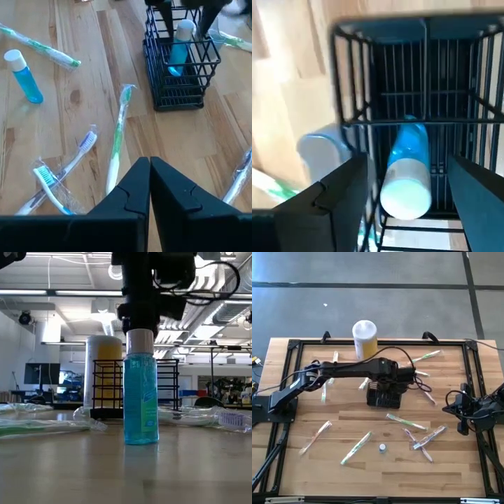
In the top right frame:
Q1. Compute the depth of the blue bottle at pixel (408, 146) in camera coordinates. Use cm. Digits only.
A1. 12.9

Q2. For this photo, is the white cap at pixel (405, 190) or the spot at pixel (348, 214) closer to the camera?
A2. spot at pixel (348, 214)

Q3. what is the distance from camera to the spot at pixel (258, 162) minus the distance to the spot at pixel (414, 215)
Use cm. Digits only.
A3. 13.4

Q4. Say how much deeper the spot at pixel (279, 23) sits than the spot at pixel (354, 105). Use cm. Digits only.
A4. 3.7

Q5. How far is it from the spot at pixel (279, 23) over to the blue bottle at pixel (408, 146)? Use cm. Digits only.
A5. 15.4

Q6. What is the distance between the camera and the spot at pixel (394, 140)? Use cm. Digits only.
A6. 19.5

